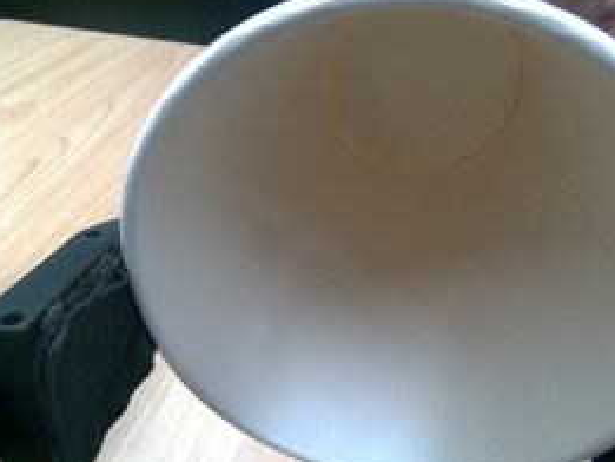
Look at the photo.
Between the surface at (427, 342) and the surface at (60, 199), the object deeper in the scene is the surface at (60, 199).
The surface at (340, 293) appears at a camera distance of 11.9 centimetres.
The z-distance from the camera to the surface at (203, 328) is 9.3 centimetres.
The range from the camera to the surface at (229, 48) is 6.8 centimetres.
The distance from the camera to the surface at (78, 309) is 7.3 centimetres.
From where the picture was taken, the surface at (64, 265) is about 8.1 centimetres away.
